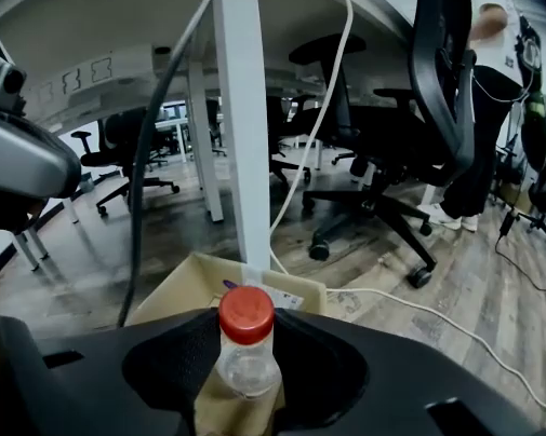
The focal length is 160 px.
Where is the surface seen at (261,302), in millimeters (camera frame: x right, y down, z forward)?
(-7, 52, 94)

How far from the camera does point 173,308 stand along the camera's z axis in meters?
0.268

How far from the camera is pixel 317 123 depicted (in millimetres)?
239

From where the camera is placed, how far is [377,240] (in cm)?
63.7

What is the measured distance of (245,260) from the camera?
1.036ft

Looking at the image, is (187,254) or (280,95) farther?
(280,95)

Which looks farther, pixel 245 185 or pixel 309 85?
pixel 309 85

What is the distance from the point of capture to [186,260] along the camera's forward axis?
1.018 ft

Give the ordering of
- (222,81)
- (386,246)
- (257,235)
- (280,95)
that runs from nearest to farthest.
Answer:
(222,81)
(257,235)
(386,246)
(280,95)

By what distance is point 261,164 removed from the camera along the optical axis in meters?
0.237

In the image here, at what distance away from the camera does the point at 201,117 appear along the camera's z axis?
1.843 feet

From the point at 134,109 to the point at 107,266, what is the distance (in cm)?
100.4

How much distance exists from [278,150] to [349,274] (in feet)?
3.280

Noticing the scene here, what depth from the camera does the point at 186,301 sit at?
11.95 inches

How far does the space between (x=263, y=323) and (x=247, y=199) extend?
19.2cm

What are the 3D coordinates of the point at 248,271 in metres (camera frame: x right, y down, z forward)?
(-0.046, 0.103, 0.302)

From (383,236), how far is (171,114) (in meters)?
3.366

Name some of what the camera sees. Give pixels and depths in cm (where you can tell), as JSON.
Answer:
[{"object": "white table leg", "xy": [241, 133], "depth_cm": 20.5}, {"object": "box", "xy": [174, 289], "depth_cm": 27.5}, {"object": "clear bottle", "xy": [245, 366]}, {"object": "red cap", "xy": [245, 315], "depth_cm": 8.7}]
